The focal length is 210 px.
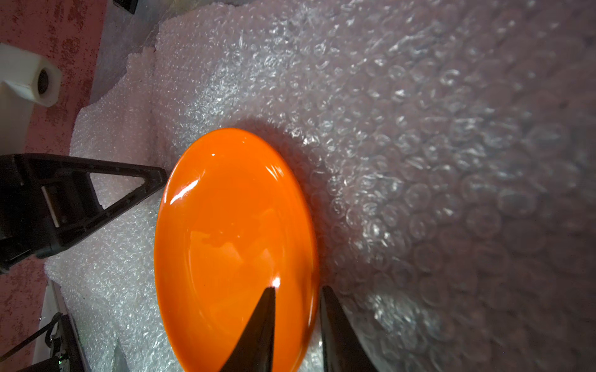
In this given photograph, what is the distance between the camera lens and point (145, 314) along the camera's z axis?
0.691ft

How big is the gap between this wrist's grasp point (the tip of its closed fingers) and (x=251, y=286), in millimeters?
45

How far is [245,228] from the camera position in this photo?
136 millimetres

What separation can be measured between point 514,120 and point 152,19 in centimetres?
38.4

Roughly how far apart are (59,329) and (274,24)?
0.567 meters

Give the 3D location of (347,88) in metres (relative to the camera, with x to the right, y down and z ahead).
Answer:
(0.028, -0.047, 0.112)

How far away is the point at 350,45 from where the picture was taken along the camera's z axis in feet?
0.368

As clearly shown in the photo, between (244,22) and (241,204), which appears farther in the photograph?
(244,22)

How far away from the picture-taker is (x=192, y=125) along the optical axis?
19.3cm

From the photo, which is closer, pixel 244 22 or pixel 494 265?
pixel 494 265

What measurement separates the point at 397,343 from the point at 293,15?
178mm

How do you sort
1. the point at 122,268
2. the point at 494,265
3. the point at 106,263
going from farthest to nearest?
the point at 106,263 > the point at 122,268 > the point at 494,265

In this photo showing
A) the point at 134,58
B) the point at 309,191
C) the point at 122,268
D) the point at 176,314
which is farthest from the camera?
the point at 134,58

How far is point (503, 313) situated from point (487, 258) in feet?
0.056

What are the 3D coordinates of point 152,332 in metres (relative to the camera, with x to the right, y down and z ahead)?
(-0.137, 0.136, 0.200)

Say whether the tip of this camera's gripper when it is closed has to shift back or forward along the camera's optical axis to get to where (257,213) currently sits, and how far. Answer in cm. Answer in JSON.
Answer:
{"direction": "forward", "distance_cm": 3.5}

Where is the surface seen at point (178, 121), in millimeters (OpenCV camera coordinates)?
(-116, -56, 208)

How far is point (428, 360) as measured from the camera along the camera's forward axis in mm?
82

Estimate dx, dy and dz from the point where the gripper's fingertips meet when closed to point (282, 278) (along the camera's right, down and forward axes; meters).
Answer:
(-0.007, 0.000, 0.022)

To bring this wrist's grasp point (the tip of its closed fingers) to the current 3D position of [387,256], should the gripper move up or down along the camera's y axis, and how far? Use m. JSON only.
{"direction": "up", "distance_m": 0.019}

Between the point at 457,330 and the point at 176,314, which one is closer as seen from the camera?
the point at 457,330

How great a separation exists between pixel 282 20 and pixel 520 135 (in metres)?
0.142

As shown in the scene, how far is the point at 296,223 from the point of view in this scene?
0.108m

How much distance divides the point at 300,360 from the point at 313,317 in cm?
2.1

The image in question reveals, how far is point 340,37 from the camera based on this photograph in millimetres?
116

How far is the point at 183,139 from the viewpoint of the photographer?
0.657 ft

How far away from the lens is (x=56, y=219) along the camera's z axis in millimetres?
144
